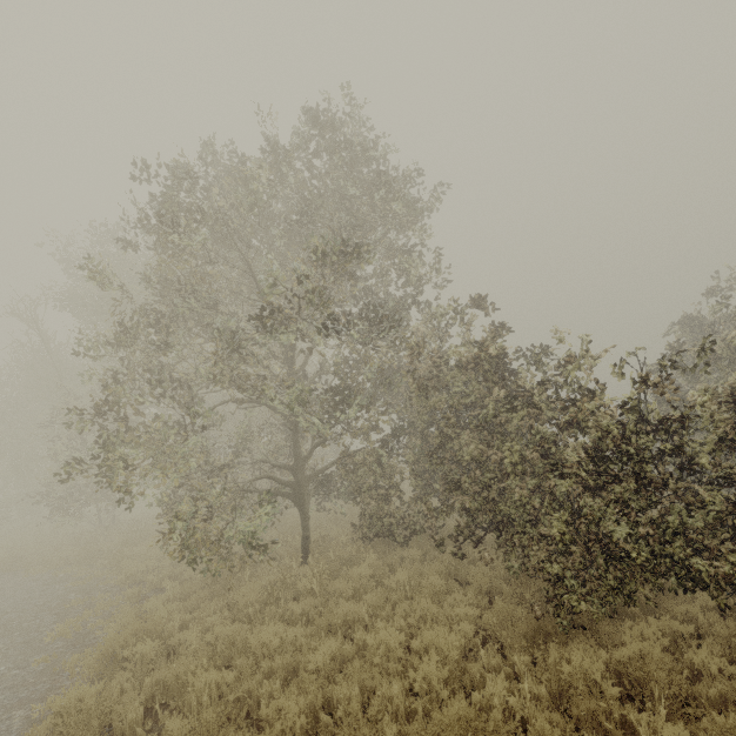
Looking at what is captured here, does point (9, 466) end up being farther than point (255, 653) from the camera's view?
Yes

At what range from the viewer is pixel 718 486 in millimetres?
4779

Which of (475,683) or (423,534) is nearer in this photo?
(475,683)

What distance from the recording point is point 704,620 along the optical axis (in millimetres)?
5536

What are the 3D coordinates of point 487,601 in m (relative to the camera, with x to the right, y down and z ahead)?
(2.30, 4.49, 7.20)

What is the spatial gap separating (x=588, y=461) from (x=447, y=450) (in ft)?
13.2

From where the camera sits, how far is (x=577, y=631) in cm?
552

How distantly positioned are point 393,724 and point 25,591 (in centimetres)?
1409

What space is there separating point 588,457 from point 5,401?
29.7 m

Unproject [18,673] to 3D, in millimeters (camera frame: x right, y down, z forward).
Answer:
(-6576, 5738, 7099)

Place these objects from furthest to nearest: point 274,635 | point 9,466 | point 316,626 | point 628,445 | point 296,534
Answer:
point 9,466, point 296,534, point 316,626, point 274,635, point 628,445

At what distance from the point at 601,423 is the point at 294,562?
831cm

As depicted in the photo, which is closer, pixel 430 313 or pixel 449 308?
pixel 449 308

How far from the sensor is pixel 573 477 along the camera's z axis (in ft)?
17.9

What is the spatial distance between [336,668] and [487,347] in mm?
6137

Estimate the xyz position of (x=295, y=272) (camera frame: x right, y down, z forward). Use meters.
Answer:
(-1.25, -1.67, 6.54)

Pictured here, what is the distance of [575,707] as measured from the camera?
4.35 m

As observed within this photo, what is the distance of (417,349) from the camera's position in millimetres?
7924

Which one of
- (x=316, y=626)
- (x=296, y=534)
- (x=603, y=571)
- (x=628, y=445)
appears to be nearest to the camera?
(x=628, y=445)

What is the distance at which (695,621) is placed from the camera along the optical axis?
18.9 feet

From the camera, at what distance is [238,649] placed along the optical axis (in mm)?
6326

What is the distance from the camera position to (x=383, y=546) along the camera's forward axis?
35.6 feet

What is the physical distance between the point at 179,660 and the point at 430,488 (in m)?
6.85
